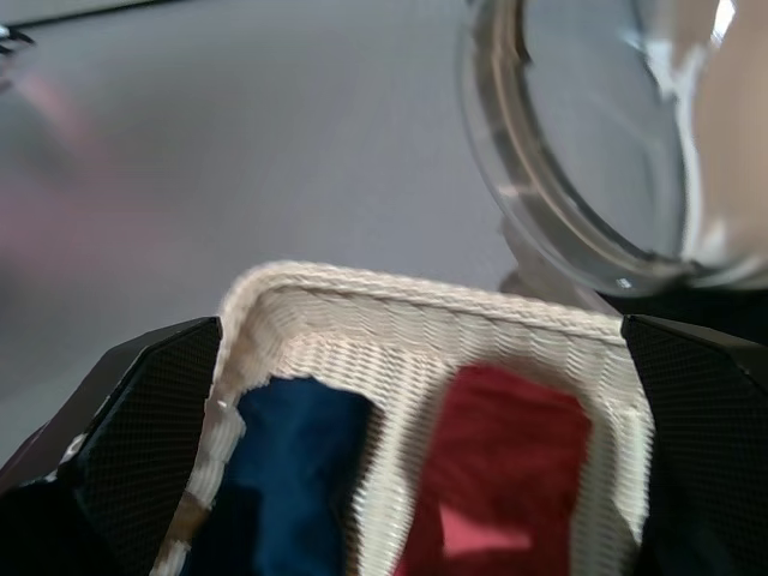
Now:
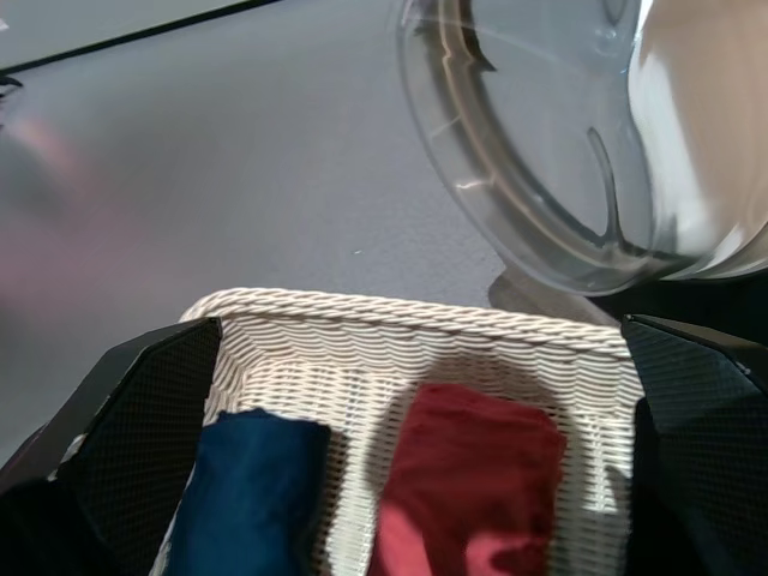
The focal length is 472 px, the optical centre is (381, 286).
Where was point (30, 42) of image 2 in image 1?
out of view
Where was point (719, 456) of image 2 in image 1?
on the gripper
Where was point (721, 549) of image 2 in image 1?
on the gripper
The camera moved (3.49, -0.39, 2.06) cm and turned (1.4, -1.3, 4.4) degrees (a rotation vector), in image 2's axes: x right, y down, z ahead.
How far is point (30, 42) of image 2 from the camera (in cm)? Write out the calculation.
Same point in image 1: out of view, so can't triangulate
Depth ≈ 203.6 cm
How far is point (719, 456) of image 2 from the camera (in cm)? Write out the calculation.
Same point in image 1: it moves with the camera, so can't triangulate
Depth ≈ 8.2 cm
